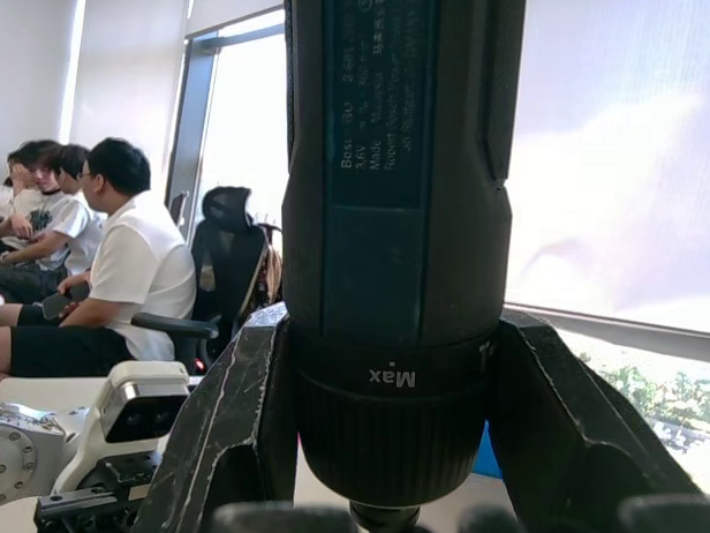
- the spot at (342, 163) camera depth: 7 centimeters
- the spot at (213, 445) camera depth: 6 centimeters
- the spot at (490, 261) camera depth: 7 centimeters
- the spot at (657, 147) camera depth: 90 centimeters
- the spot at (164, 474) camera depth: 6 centimeters
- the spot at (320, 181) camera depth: 7 centimeters
